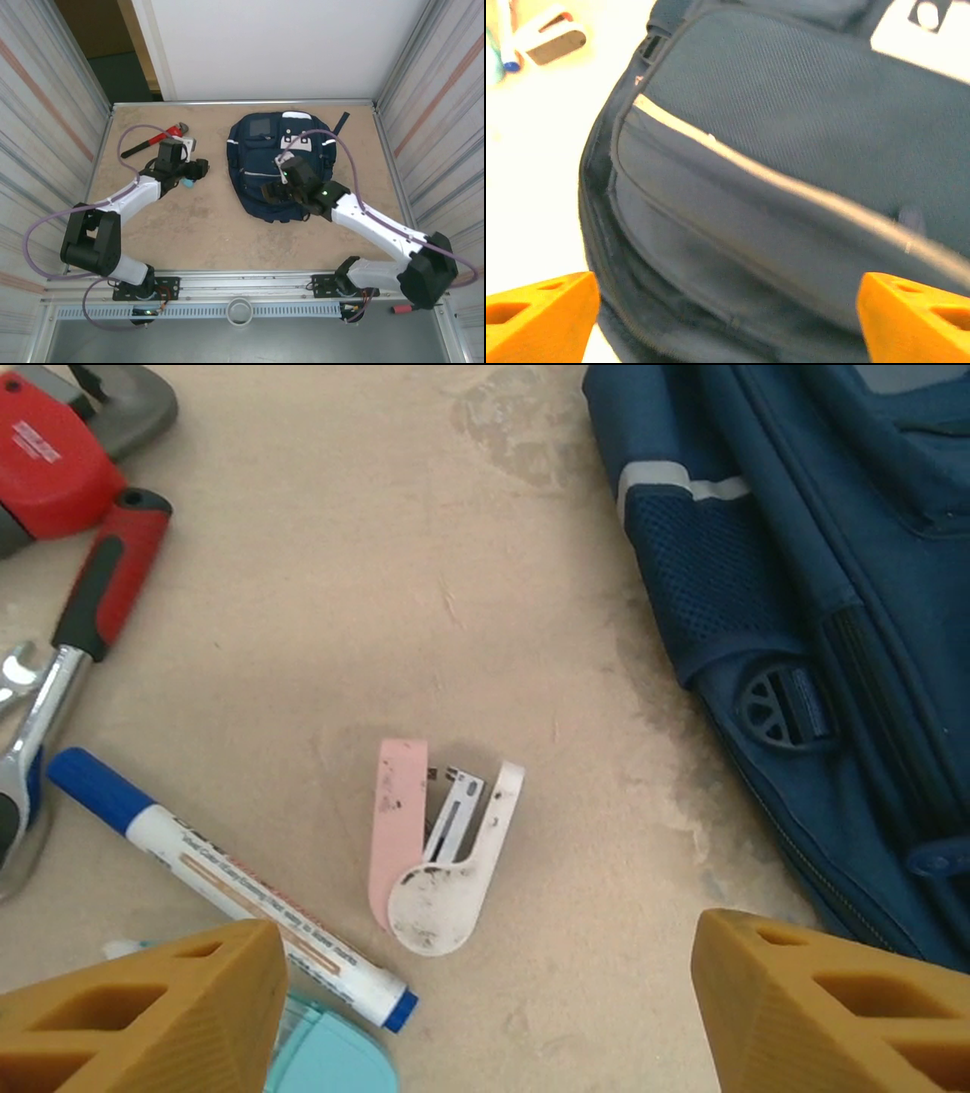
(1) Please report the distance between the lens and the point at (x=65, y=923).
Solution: Somewhere near 17.9 centimetres.
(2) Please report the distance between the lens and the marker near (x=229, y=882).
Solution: Somewhere near 17.8 centimetres.
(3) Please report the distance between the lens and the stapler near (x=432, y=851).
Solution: Somewhere near 18.2 centimetres.
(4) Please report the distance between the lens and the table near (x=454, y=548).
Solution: Somewhere near 24.6 centimetres.
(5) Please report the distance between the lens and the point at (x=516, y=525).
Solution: Somewhere near 25.4 centimetres.
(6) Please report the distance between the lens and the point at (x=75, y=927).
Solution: Somewhere near 17.9 centimetres.
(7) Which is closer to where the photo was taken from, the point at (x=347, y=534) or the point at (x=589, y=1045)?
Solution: Going with the point at (x=589, y=1045).
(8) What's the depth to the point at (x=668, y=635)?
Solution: It's about 21.3 centimetres away.
